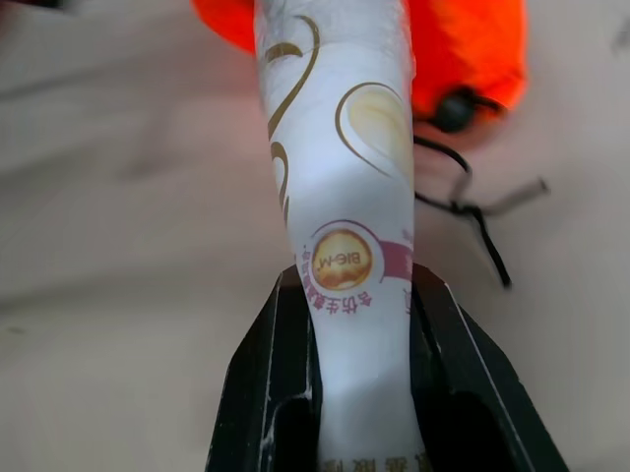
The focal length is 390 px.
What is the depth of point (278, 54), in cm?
8.6
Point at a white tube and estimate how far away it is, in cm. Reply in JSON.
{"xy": [336, 58], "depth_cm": 8.0}
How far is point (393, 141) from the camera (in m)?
0.07
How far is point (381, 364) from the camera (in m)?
0.06
